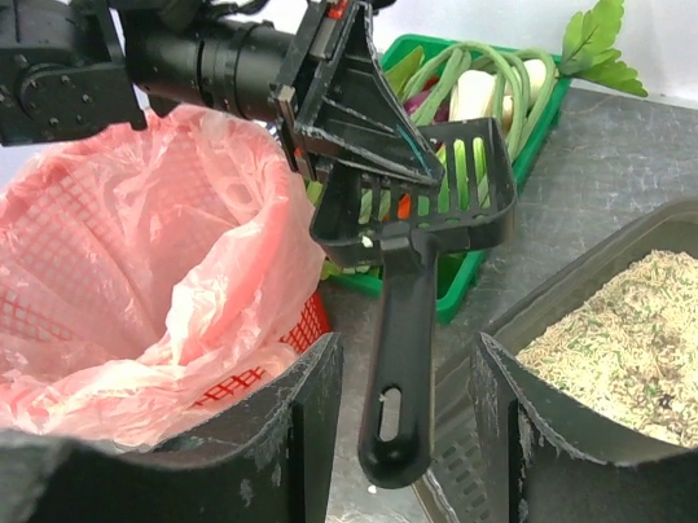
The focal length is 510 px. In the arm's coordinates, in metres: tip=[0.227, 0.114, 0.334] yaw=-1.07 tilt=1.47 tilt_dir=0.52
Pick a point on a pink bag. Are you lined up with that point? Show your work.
Pink bag: pixel (162, 262)
Spot straight below the gripper: (416, 372)
Gap right in the image ≈ -0.256 m
Gap up in the image ≈ 0.201 m
Image right, in the arm's axes = (cos(yaw), sin(yaw)) = (cos(-1.07), sin(-1.07)) = (0.480, -0.877)
Image up, in the arm's axes = (-sin(yaw), cos(yaw)) = (0.877, 0.480)
Move = gap right × image right + gap up × image up = -0.256 × (0.480, -0.877) + 0.201 × (0.877, 0.480) = (0.053, 0.321) m
Goal = tip + move = (0.227, 0.114) + (0.053, 0.321) = (0.280, 0.435) m
Length of the move = √(0.053² + 0.321²) = 0.325 m
Lined up (within 0.02 m)? 0.325 ≥ 0.02, so no
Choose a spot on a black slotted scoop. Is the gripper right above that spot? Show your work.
Black slotted scoop: pixel (350, 223)
Spot straight below the gripper: (416, 372)
Gap right in the image ≈ -0.043 m
Gap up in the image ≈ 0.113 m
Image right, in the arm's axes = (cos(yaw), sin(yaw)) = (cos(-1.07), sin(-1.07)) = (0.480, -0.877)
Image up, in the arm's axes = (-sin(yaw), cos(yaw)) = (0.877, 0.480)
Move = gap right × image right + gap up × image up = -0.043 × (0.480, -0.877) + 0.113 × (0.877, 0.480) = (0.078, 0.092) m
Goal = tip + move = (0.227, 0.114) + (0.078, 0.092) = (0.305, 0.206) m
Length of the move = √(0.078² + 0.092²) = 0.121 m
Lined up (within 0.02 m)? 0.121 ≥ 0.02, so no
